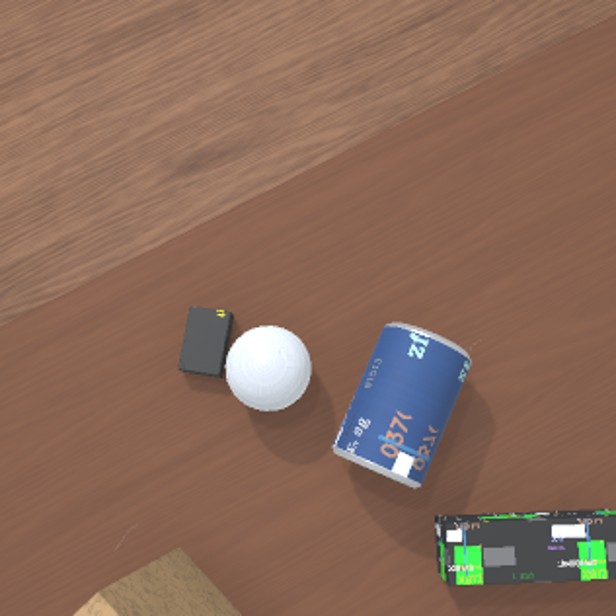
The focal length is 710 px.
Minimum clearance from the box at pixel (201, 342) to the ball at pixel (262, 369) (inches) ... 0.4
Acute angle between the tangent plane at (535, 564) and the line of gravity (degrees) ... 90
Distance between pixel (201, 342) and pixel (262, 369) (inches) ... 3.1
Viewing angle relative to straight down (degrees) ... 12
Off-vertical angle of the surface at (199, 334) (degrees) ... 90
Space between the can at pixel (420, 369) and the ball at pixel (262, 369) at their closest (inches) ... 1.5
